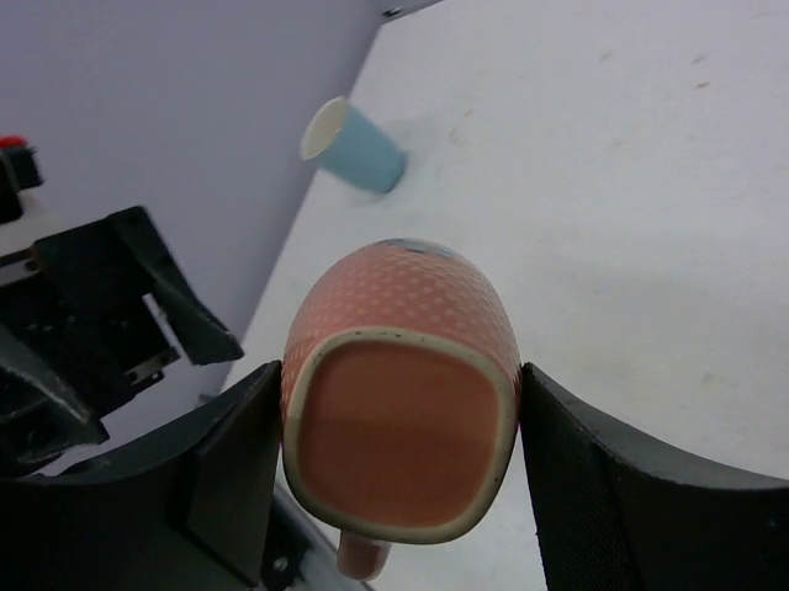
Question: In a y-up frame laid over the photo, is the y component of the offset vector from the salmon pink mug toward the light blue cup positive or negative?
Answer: Positive

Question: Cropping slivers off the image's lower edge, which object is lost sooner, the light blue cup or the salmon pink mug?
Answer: The salmon pink mug

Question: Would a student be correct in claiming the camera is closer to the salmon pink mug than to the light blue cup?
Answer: Yes

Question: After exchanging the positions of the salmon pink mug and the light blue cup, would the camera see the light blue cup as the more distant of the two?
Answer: No

